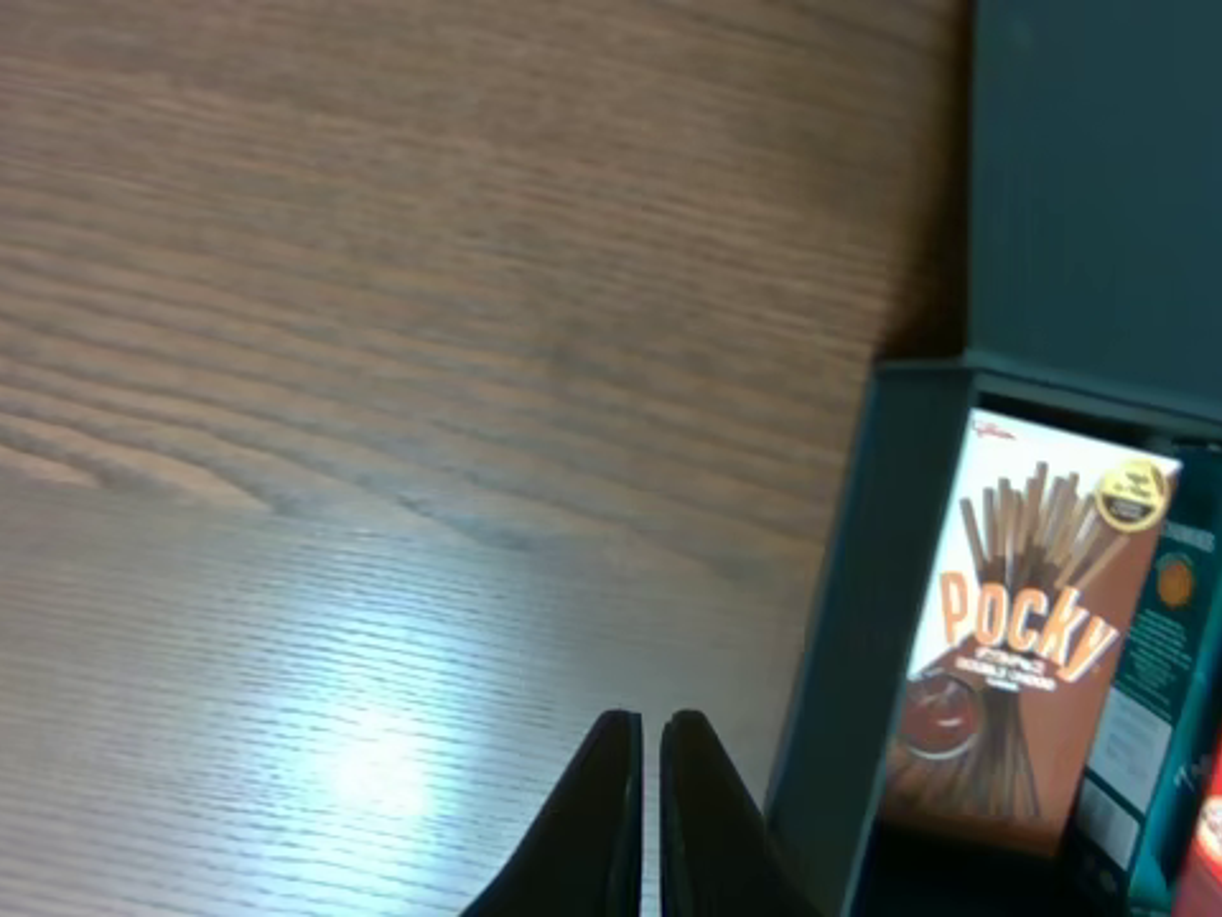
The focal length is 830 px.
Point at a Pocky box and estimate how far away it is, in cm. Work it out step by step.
Position in the image: (1057, 505)
Edges: (972, 838), (1076, 433)
Size in the image = sqrt((1076 - 972)**2 + (838 - 433)**2) = 418 px
Actual size ~ 14.7 cm
Distance = focal length * actual size / size in the image = 830 * 14.7 / 418 = 29.2 cm
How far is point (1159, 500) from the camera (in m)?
0.279
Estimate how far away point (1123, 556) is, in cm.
28.1
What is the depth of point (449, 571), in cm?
30.1
